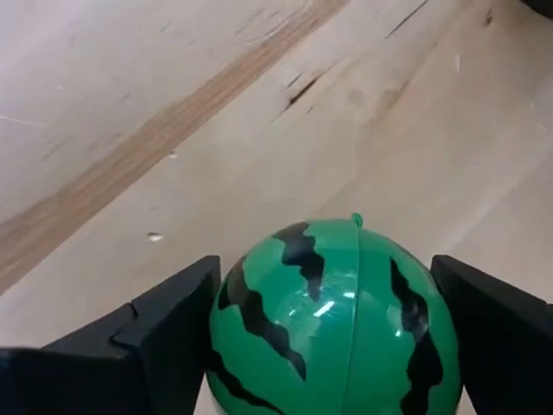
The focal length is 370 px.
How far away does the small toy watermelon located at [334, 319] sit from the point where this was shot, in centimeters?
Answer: 6.6 centimeters
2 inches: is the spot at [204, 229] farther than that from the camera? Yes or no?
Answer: yes
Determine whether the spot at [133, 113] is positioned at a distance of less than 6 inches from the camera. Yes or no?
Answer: yes
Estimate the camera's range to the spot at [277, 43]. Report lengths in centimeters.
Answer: 11.6 centimeters
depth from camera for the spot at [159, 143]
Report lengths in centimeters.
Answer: 11.3 centimeters
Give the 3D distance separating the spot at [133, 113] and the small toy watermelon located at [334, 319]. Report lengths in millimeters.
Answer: 83 millimeters
